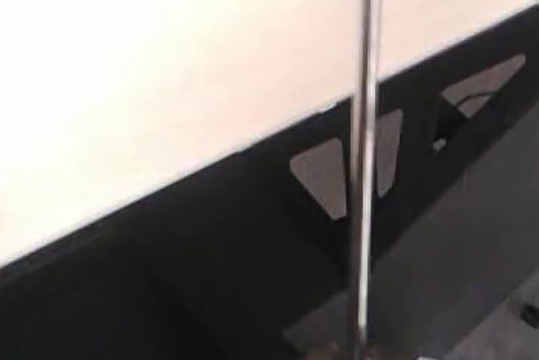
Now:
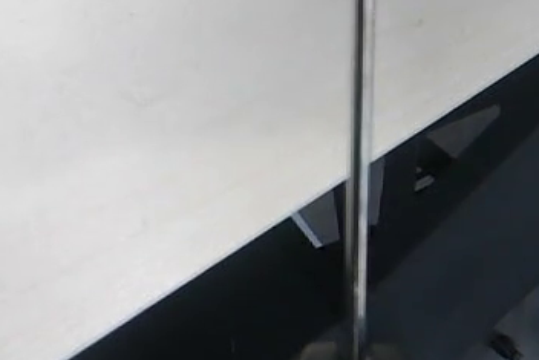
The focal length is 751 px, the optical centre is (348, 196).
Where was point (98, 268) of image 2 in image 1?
[137, 123]
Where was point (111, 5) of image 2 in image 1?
out of view
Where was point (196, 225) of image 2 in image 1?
[237, 97]
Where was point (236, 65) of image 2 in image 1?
out of view
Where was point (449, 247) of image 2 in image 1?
[467, 206]
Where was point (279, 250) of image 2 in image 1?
[288, 214]
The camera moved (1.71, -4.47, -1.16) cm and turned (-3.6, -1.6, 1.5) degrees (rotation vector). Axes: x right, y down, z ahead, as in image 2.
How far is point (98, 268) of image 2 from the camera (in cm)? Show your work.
Match in image 1: (137, 123)
Lens distortion: small
Without the rotation = (137, 123) rotated by (3.6, 1.6, -1.5) degrees = (155, 81)
Parallax in y = 81 - 268 = -187 px
Pixels from centre = 81 - 196 = -115 px
Depth = (focal length × move down - pixels from centre × move ahead) / parallax = (751 × (-4.47) - (-115) × (-1.16)) / (-187) = (-3356.97 - 133.4) / (-187) = -3490.37 / (-187) = 18.7 cm
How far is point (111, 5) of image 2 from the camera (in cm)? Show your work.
Match in image 1: out of view, so can't triangulate
Depth by eye ≈ 16.3 cm
